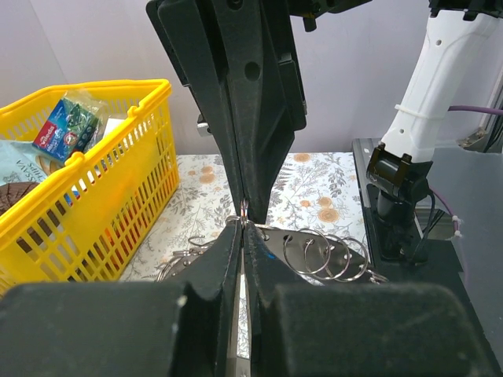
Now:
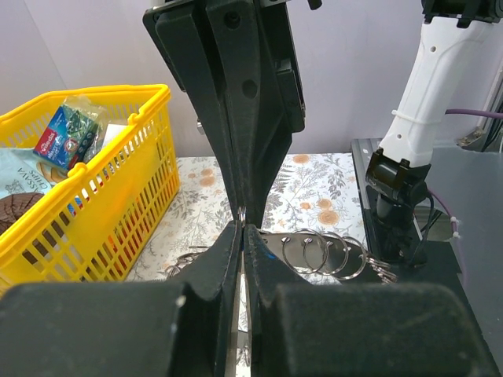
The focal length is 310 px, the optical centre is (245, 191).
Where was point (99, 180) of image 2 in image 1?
[97, 172]
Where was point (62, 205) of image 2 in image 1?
[58, 194]
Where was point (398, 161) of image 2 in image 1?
[400, 156]
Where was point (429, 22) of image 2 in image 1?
[435, 15]
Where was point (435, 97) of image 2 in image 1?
[437, 92]
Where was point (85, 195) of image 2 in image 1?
[82, 186]
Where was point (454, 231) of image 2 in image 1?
[456, 230]
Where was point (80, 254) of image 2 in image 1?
[76, 245]
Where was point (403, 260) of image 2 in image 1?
[404, 258]
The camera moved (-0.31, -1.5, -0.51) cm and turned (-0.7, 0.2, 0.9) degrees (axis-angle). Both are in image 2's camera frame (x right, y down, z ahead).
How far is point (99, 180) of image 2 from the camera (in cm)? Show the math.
Same point in image 1: (97, 172)
Lens distortion: small
With the camera's turn undone = (97, 172) rotated by (0.7, -0.2, -0.9) degrees = (95, 171)
Disparity in y = 171 - 180 = -9 px, too small to triangulate
Estimated depth ≈ 45.1 cm
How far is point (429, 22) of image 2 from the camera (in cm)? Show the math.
Same point in image 1: (435, 15)
Lens distortion: small
With the camera's turn undone = (435, 15) rotated by (0.7, -0.2, -0.9) degrees = (432, 7)
Disparity in y = 7 - 22 = -15 px
Pixels from centre = 7 - 191 = -184 px
Depth = (focal length * move down - pixels from centre * move ahead) / disparity = (310 * (-1.5) - (-184) * (-0.51)) / (-15) = (-465 - 93.84) / (-15) = -558.84 / (-15) = 37.3 cm
